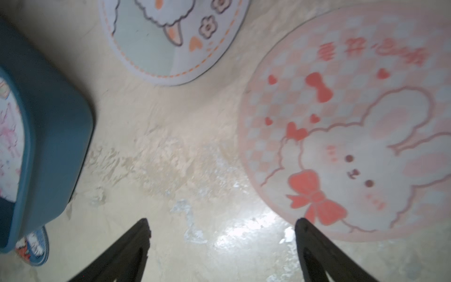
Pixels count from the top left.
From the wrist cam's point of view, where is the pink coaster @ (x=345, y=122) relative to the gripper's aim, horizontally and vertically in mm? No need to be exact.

102 right / 41 up

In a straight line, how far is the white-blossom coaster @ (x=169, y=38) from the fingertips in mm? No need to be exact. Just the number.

175

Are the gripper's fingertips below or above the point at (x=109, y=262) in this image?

above

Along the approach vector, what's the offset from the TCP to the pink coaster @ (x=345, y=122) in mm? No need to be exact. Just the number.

63

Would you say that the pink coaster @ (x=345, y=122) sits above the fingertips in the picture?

yes

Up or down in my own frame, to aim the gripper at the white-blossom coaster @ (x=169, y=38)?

up

